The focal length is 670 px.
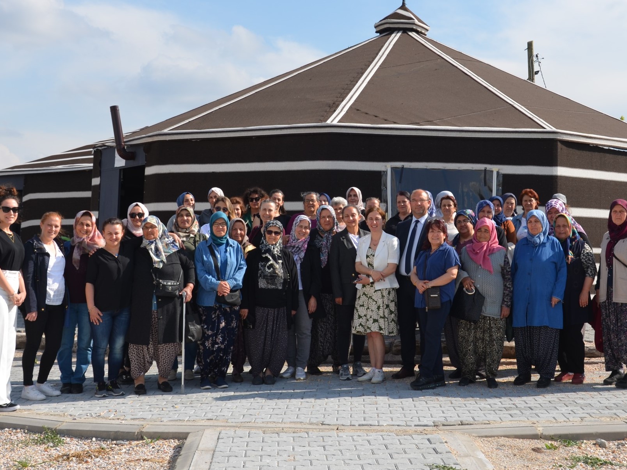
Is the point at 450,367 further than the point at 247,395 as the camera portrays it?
Yes

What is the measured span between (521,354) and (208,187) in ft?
18.6

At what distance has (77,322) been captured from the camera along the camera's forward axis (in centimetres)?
630

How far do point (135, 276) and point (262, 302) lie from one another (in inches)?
49.5

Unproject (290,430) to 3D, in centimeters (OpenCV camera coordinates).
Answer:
(-17, 143, 485)

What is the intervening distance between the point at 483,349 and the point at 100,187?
27.7 ft

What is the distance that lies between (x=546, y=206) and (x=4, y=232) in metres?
5.31

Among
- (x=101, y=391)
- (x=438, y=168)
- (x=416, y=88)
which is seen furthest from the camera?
(x=416, y=88)

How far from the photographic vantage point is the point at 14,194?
5.78m

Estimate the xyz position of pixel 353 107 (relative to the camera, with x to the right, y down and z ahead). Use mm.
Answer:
(642, -2039, 10591)

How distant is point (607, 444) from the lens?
471cm

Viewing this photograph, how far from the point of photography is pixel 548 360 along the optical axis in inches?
254

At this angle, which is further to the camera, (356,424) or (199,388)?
(199,388)

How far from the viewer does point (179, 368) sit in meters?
7.44

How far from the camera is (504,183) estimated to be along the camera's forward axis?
9984 millimetres

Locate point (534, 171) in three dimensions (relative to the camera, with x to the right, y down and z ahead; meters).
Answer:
(3.34, -0.95, 9.98)

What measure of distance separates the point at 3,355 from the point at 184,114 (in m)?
7.85

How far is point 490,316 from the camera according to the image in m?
6.49

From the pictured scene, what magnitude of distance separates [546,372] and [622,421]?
1347 mm

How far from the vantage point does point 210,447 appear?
4.40 metres

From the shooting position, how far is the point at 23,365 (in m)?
6.06

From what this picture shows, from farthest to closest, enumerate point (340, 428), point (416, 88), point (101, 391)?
point (416, 88) → point (101, 391) → point (340, 428)

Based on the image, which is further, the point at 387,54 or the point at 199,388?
the point at 387,54
